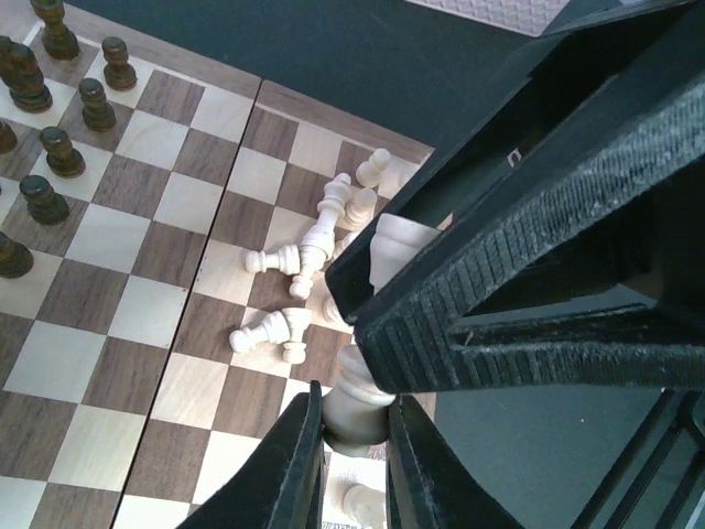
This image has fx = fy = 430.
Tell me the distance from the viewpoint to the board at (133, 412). Roughly 0.190 m
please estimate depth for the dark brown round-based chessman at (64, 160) Roughly 0.203 m
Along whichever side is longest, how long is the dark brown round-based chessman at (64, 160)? Roughly 0.026 m
